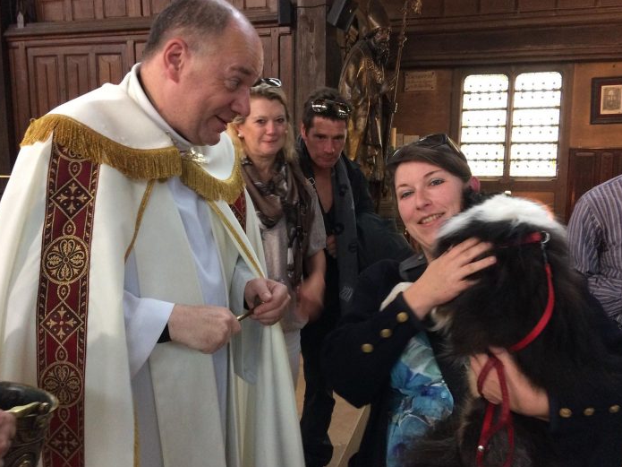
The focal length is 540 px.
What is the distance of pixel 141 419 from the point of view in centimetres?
137

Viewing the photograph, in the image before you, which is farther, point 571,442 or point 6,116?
point 6,116

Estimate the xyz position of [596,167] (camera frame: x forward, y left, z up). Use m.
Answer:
(8.58, -4.47, 1.04)

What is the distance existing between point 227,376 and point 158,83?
83 cm

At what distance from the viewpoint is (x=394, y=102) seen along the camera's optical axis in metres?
7.58

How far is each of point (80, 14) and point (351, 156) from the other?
3447 mm

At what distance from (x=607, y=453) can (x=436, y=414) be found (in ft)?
1.15

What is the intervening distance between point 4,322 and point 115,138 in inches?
19.3

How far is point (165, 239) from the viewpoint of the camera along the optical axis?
136 cm

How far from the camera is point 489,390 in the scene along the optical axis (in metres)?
1.05

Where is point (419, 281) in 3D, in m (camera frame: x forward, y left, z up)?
(1.15, -0.23, -0.10)

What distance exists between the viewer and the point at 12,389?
0.99m

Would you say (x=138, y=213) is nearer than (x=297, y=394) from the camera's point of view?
Yes

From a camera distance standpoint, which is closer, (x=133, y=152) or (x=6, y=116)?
(x=133, y=152)

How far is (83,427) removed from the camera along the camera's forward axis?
1219mm

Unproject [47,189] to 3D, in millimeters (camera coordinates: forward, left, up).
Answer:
(1219, 596, 99)

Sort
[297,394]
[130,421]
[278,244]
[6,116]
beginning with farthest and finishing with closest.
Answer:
[6,116] → [297,394] → [278,244] → [130,421]

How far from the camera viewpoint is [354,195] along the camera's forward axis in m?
2.68

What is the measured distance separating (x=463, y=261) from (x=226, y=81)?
0.72m

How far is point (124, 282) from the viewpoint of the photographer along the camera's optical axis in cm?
134

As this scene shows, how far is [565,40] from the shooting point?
8294mm

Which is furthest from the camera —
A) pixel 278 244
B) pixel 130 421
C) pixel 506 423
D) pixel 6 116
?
pixel 6 116

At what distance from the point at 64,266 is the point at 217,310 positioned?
355 mm
